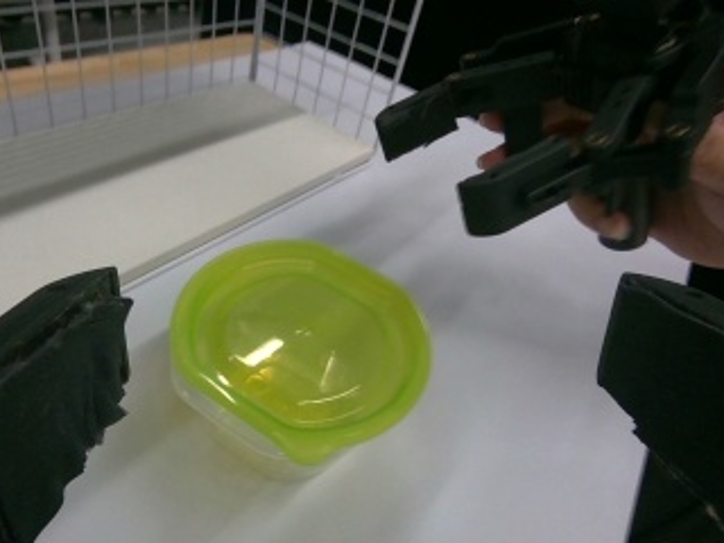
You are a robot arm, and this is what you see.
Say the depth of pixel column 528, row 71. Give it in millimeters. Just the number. 228
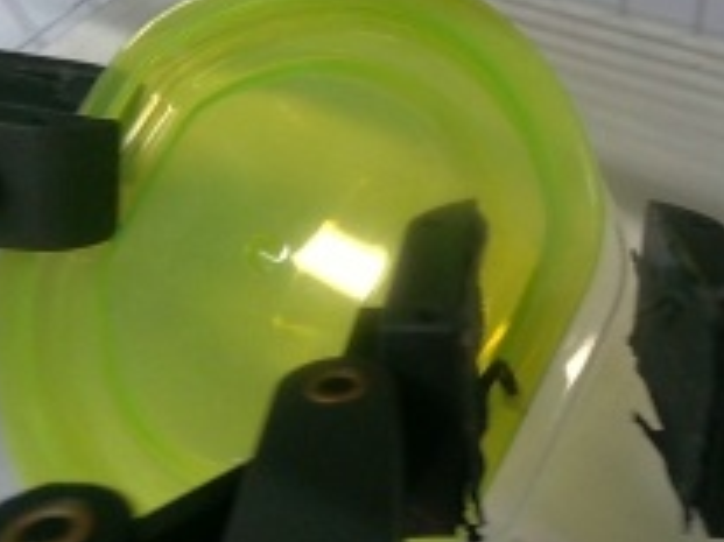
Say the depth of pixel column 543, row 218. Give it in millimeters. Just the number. 110
